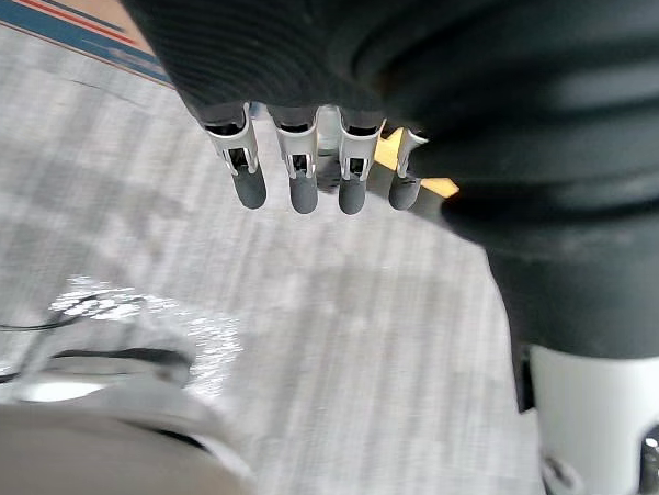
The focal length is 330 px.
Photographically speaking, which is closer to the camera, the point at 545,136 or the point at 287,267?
the point at 545,136

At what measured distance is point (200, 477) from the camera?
0.176 metres

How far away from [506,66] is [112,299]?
0.547 meters

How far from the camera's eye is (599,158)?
0.139 ft

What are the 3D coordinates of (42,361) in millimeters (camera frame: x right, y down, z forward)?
(-373, 148, 428)

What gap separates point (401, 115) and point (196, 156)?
54.8 cm

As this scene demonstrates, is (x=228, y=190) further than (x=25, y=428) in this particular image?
Yes

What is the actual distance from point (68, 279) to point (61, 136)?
0.206m

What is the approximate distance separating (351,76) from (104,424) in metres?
0.208

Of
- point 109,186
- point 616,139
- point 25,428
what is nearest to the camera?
point 616,139

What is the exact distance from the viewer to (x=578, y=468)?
2.40 inches

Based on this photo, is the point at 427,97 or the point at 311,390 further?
the point at 311,390

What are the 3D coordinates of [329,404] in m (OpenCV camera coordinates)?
(0.000, 0.274, 0.564)

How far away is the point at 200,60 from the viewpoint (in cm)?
7.1

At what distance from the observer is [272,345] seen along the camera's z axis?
0.541 m

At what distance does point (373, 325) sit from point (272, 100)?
0.576m

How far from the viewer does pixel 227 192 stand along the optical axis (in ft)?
1.810

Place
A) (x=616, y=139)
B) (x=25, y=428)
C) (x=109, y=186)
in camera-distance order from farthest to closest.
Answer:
(x=109, y=186) > (x=25, y=428) > (x=616, y=139)

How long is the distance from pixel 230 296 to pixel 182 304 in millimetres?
70

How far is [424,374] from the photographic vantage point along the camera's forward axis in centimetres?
64.7

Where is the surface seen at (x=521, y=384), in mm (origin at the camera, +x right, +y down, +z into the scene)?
(38, 27, 63)

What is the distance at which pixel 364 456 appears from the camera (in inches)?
22.58

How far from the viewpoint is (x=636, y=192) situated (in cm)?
4.4
